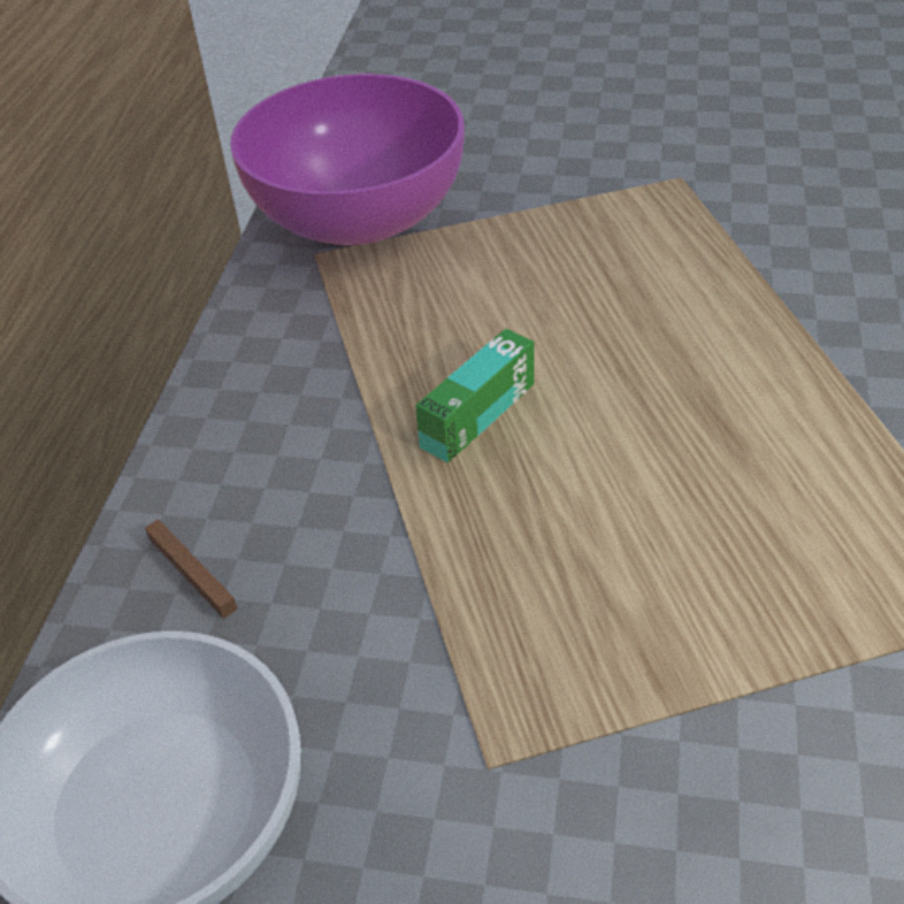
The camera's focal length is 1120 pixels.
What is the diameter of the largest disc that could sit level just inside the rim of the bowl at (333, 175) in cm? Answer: 16.3 centimetres
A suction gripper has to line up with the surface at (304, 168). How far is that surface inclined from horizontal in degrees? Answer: 43 degrees
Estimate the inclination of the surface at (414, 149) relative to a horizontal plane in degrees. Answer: 50 degrees
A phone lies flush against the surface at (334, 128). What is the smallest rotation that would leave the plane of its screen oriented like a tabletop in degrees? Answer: 61 degrees
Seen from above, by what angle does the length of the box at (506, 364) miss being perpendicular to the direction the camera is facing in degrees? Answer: 51 degrees
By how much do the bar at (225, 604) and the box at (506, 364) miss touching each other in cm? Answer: 15.0 centimetres
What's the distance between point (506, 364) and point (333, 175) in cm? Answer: 29.6 centimetres
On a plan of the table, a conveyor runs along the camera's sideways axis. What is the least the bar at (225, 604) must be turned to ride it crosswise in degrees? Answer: 38 degrees
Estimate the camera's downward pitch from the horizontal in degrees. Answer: 45 degrees
